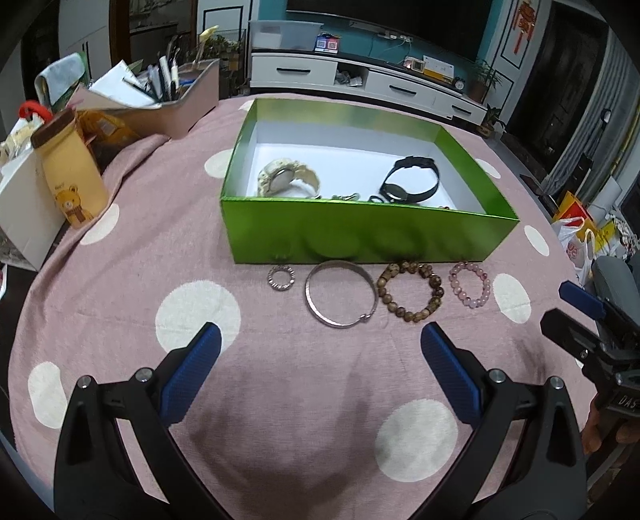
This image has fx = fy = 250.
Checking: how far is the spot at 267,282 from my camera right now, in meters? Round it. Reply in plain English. Seen from the camera, the spot at 267,282 lies at a depth of 0.20 meters.
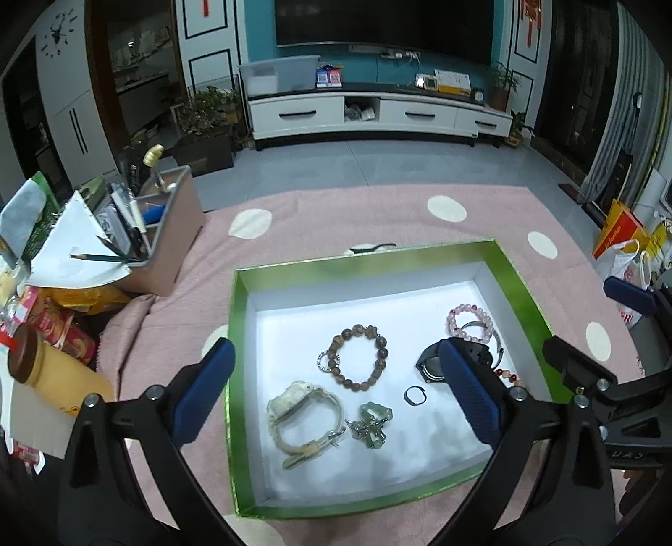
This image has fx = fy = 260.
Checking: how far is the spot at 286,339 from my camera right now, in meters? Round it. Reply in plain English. Seen from the camera, the spot at 286,339 lies at a depth of 0.25 meters.
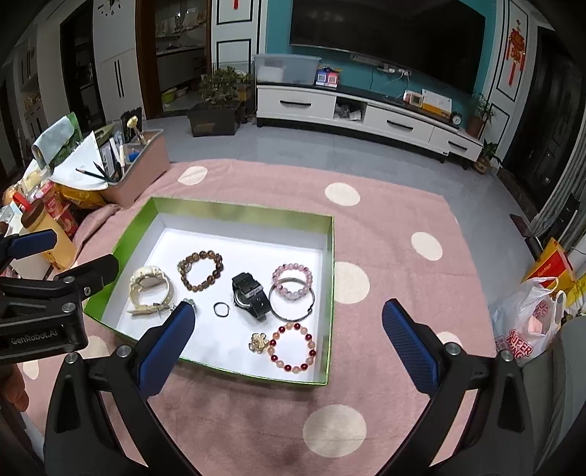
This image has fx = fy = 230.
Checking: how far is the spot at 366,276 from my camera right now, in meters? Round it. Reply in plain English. Seen from the camera, the spot at 366,276 lies at a depth of 0.32 meters.
